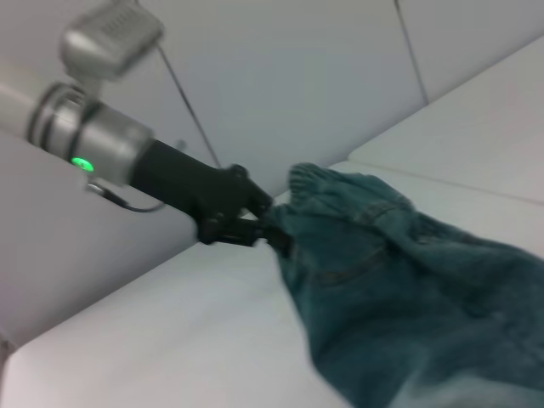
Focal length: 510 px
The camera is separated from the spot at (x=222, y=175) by 457mm.
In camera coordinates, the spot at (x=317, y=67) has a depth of 843mm.
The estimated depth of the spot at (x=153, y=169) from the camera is 431mm.
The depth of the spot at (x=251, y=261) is 700mm.
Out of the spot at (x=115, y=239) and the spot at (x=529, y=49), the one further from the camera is the spot at (x=529, y=49).
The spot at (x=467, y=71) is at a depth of 958mm.
